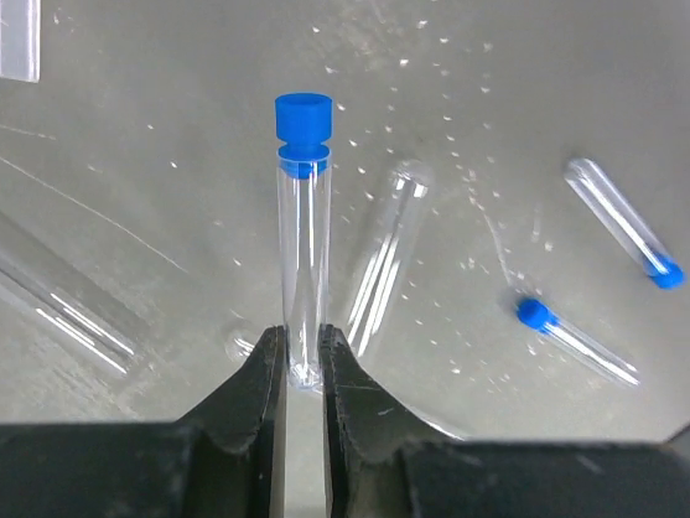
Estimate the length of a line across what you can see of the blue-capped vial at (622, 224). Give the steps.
Real size ~ 1.5 cm
Edge pixels: (612, 233), (636, 213)
Size in pixels = sqrt((636 - 612)**2 + (233 - 213)**2) = 31 px
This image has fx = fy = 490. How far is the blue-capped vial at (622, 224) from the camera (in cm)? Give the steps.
Distance from the camera = focal length * real size / size in pixels = 490 * 1.5 / 31 = 23.7 cm
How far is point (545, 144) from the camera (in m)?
0.216
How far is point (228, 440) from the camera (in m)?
0.068
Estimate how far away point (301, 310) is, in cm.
14.8
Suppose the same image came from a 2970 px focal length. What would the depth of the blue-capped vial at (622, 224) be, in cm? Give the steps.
Distance from the camera = focal length * real size / size in pixels = 2970 * 1.5 / 31 = 143.7 cm
